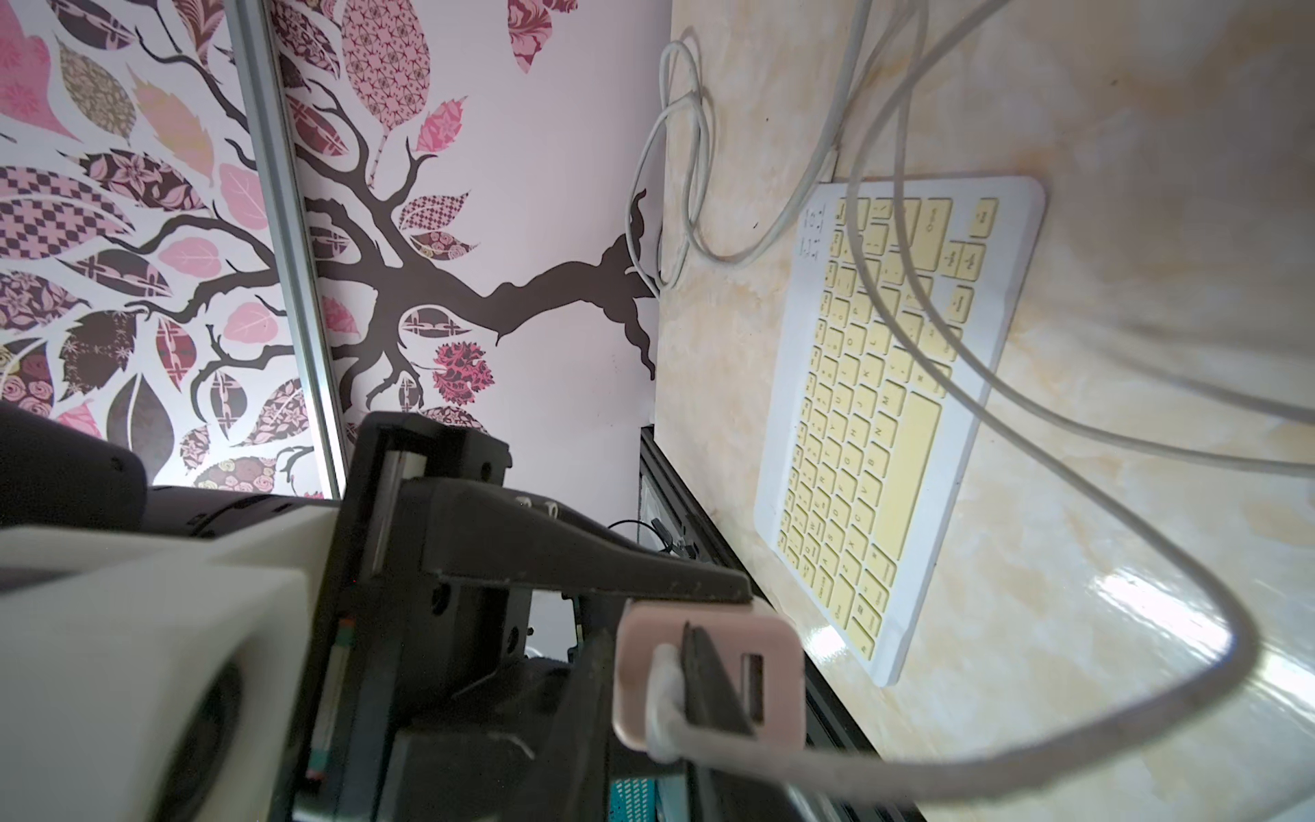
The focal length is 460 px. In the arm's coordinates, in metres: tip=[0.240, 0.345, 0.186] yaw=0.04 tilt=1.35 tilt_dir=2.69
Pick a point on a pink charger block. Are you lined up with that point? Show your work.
Pink charger block: at (746, 629)
Where the gripper would land, going straight down: (1202, 584)
Gap right in the image ≈ -0.001 m
Gap up in the image ≈ 0.003 m
Image right, in the arm's axes = (cos(yaw), sin(yaw)) = (cos(0.04), sin(0.04)) = (0.999, 0.040)
Image up, in the arm's axes = (-sin(yaw), cos(yaw)) = (-0.040, 0.999)
Move = gap right × image right + gap up × image up = -0.001 × (0.999, 0.040) + 0.003 × (-0.040, 0.999) = (-0.001, 0.003) m
Goal = tip + move = (0.240, 0.345) + (-0.001, 0.003) = (0.239, 0.348) m
Distance to move = √((-0.001)² + 0.003²) = 0.003 m
Lined up (within 0.02 m)? 0.003 < 0.02, so yes
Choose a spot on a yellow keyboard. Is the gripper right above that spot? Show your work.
Yellow keyboard: at (870, 438)
Where the gripper would land, going straight down: (1202, 584)
Gap right in the image ≈ -0.126 m
Gap up in the image ≈ 0.032 m
Image right, in the arm's axes = (cos(yaw), sin(yaw)) = (cos(0.04), sin(0.04)) = (0.999, 0.040)
Image up, in the arm's axes = (-sin(yaw), cos(yaw)) = (-0.040, 0.999)
Move = gap right × image right + gap up × image up = -0.126 × (0.999, 0.040) + 0.032 × (-0.040, 0.999) = (-0.127, 0.027) m
Goal = tip + move = (0.240, 0.345) + (-0.127, 0.027) = (0.113, 0.372) m
Distance to move = √((-0.127)² + 0.027²) = 0.130 m
Lined up (within 0.02 m)? 0.130 ≥ 0.02, so no
